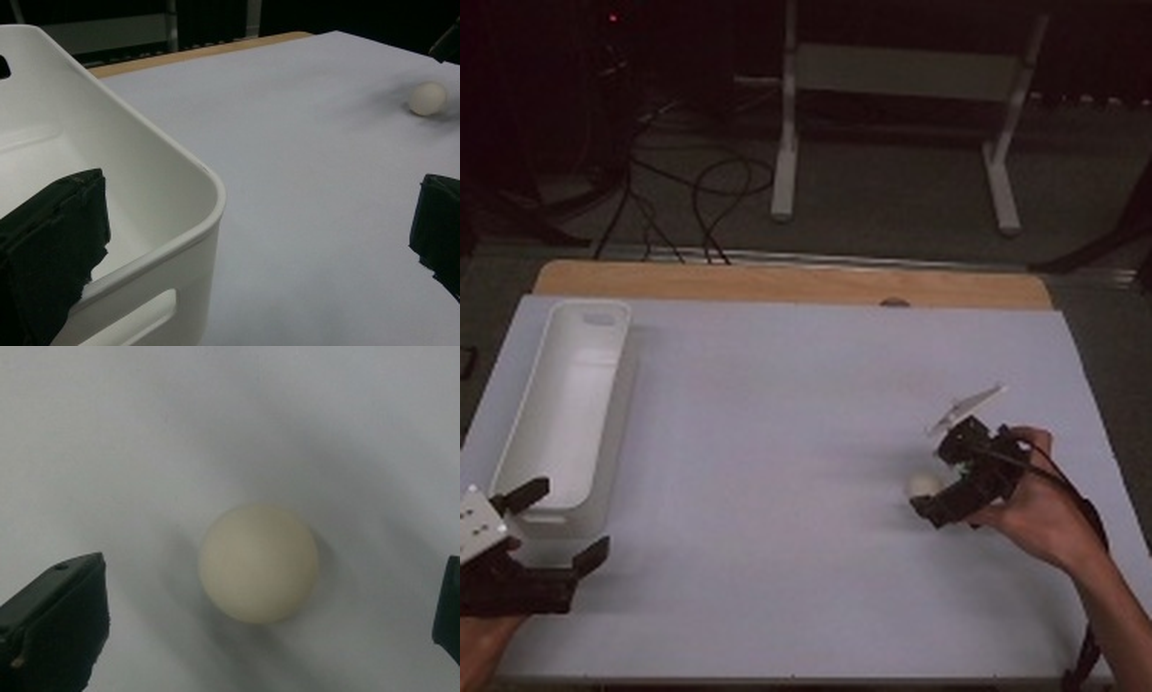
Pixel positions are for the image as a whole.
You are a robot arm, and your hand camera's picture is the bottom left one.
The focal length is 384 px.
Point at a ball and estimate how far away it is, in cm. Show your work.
Location: (259, 564)
Opposite edges: (198, 564), (319, 564)
Size in the image = 319 - 198 = 121 px
True size ~ 4.0 cm
Depth = focal length * true size / size in the image = 384 * 4.0 / 121 = 12.7 cm
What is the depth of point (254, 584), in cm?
11.8
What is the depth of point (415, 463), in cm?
16.0
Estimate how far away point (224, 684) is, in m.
0.147
